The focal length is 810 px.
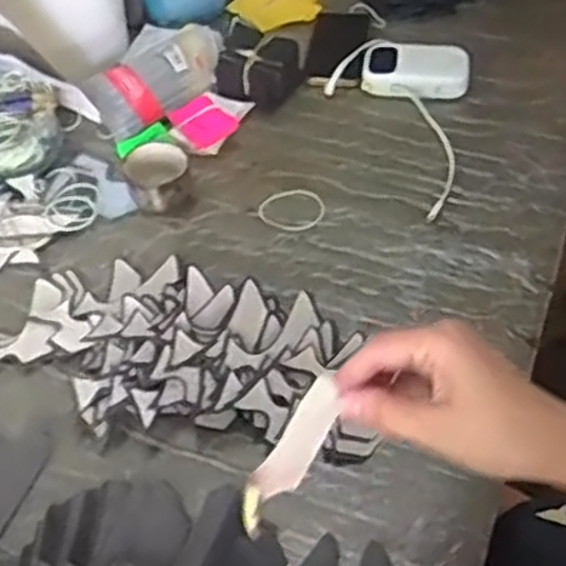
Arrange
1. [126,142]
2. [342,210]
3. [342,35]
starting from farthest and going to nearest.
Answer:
[342,35], [126,142], [342,210]

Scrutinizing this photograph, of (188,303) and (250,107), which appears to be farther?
(250,107)

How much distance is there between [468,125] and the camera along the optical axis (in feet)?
2.85

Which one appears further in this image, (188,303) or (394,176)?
(394,176)

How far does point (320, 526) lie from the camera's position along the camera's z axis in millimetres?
586

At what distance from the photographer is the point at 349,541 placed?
0.58 meters

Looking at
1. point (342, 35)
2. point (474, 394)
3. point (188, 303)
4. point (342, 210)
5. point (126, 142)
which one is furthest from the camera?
point (342, 35)

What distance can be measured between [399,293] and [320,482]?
192 mm

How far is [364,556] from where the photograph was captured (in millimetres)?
565

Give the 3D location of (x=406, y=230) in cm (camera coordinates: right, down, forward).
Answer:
(11.9, -5.0, 76.9)

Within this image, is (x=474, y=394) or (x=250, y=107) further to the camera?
(x=250, y=107)

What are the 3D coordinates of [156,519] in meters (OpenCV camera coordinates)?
(-0.088, 0.164, 0.593)

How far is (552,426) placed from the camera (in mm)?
419

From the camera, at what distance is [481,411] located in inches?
16.37

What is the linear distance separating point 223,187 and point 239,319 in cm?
19.7

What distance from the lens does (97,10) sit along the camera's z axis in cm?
92.6

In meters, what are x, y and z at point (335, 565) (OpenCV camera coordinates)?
(0.036, 0.190, 0.568)

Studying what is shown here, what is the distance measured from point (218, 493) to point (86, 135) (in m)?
0.47

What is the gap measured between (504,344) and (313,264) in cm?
18.6

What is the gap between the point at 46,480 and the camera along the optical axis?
629 millimetres

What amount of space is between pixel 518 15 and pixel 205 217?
20.38 inches

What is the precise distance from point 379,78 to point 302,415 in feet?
1.80

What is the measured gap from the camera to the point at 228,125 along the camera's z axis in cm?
85.7
